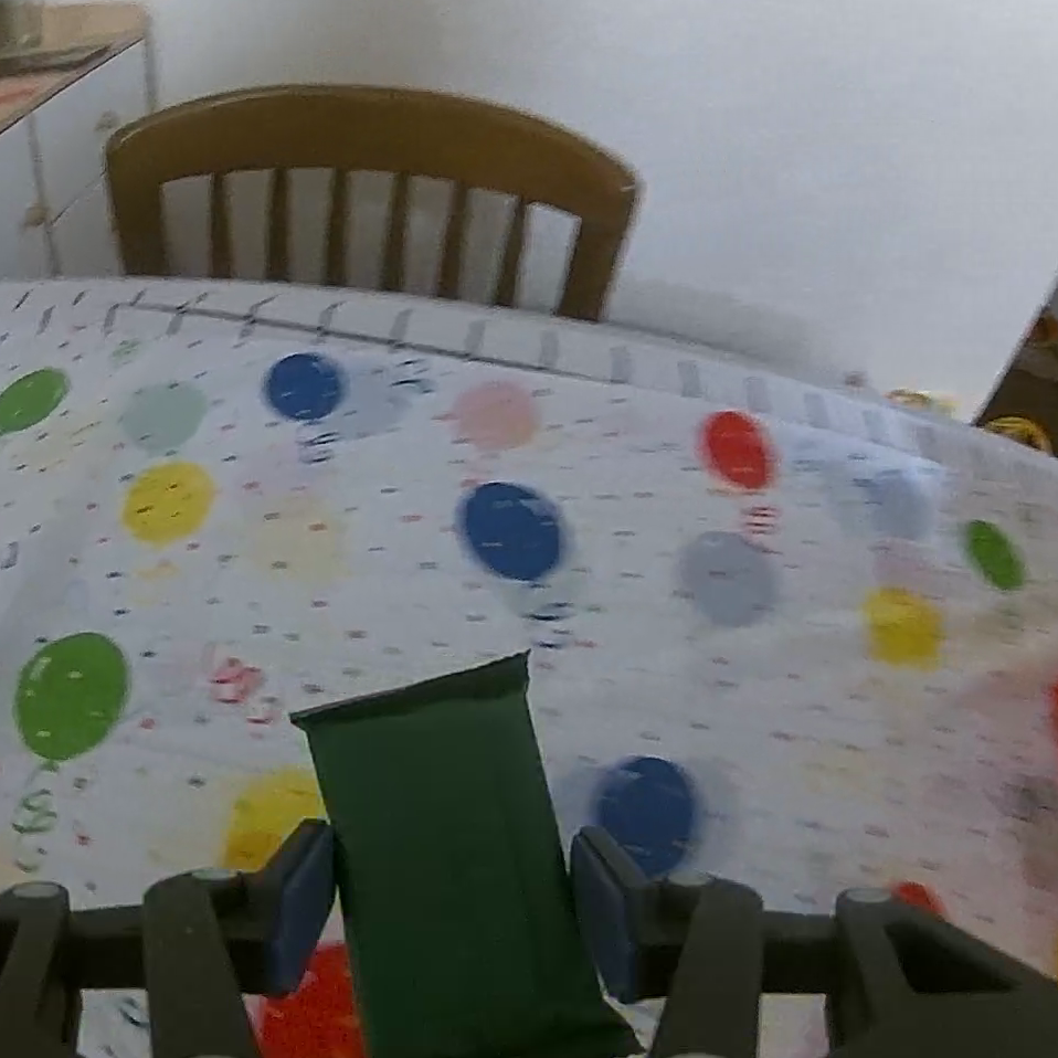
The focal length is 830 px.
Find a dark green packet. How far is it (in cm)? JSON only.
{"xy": [466, 956], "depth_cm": 14.4}
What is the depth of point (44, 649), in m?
0.276
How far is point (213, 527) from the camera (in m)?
0.319
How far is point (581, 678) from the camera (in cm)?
29.6
